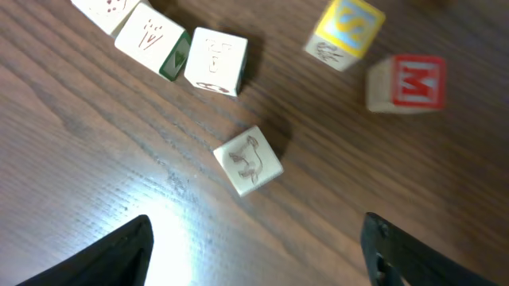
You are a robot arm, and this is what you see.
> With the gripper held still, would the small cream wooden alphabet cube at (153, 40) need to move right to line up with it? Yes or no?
yes
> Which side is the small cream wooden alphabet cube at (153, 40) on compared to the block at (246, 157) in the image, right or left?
left
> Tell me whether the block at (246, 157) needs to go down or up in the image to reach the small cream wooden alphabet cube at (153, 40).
up
